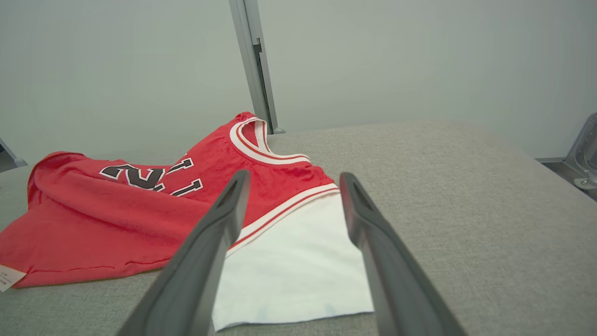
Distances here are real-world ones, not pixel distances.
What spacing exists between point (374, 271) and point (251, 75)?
2.145 ft

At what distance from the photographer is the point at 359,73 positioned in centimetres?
61.5

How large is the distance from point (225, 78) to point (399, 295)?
685mm

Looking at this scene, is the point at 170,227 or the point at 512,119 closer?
the point at 170,227

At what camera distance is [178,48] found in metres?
0.599

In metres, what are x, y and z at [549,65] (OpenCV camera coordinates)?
(0.637, -0.251, 0.539)

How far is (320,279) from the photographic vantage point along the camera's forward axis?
17.8 centimetres

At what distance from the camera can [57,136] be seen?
76.2 centimetres

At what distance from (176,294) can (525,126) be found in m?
0.899

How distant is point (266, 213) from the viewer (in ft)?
0.762

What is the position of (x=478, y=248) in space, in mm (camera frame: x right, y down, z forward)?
(155, 72, 189)

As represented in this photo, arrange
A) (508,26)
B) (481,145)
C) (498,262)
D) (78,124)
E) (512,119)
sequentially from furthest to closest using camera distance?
1. (78,124)
2. (512,119)
3. (508,26)
4. (481,145)
5. (498,262)

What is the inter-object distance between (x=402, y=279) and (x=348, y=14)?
627 millimetres

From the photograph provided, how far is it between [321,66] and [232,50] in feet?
0.790

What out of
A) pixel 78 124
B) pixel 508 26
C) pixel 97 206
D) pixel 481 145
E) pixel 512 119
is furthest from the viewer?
pixel 78 124

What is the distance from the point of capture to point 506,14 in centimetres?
50.1

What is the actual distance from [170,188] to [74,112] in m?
0.747

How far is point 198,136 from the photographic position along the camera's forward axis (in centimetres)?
74.6

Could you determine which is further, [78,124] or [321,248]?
[78,124]

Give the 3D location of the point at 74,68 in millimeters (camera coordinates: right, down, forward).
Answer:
(-648, -278, 632)

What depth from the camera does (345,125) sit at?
2.302 feet

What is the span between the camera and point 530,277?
0.166 meters

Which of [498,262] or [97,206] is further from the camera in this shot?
[97,206]
